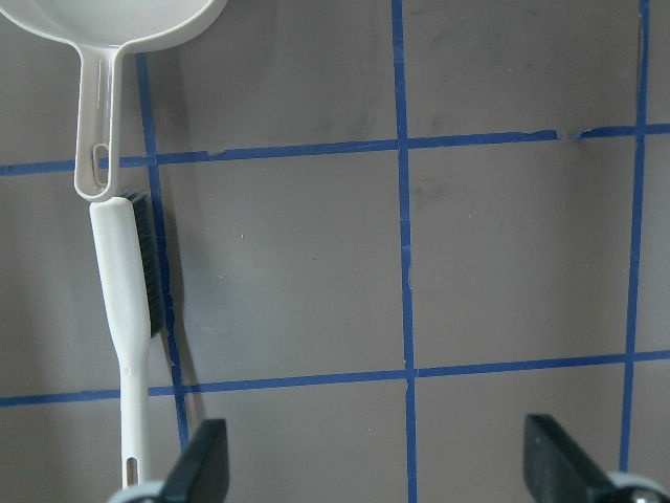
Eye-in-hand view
> By how much, and which way, is the white brush handle at (112, 217) off to the side of the gripper in m? Leave out the unit. Count right as positive.
-0.207
> Is the white brush handle at (112, 217) still farther away than 0.5m along the line the tool tip is pointing? True or false?
False
> I'm the arm. In my wrist camera, how far is the white brush handle at (112, 217) above or below where I'm pointing in m? Leave out the unit. Count up as positive.
0.063
